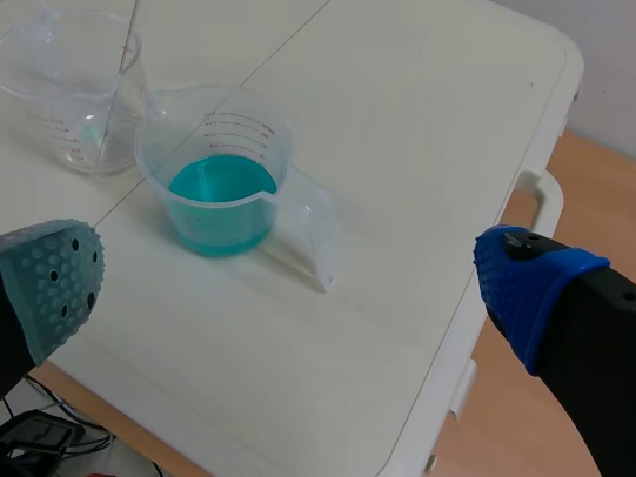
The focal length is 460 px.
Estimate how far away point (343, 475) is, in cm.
27.3
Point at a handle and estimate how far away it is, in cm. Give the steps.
Location: (542, 186)
Edges: (532, 170), (553, 232)
Apparent size = √((553 - 532)² + (232 - 170)²) = 65 px
True size ≈ 5.9 cm
Depth = focal length · true size / apparent size = 460 · 5.9 / 65 = 41.8 cm
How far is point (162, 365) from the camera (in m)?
0.293
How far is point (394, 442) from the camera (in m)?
0.286
